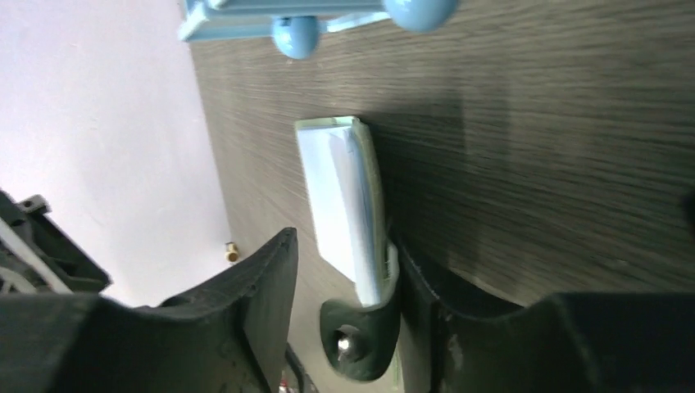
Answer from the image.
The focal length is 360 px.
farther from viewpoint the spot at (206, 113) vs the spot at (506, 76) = The spot at (206, 113).
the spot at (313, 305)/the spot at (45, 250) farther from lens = The spot at (313, 305).
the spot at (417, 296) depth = 9cm.
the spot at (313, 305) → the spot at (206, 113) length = 40cm.
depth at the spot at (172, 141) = 67cm.
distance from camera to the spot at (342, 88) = 20cm.
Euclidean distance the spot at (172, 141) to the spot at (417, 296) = 69cm.
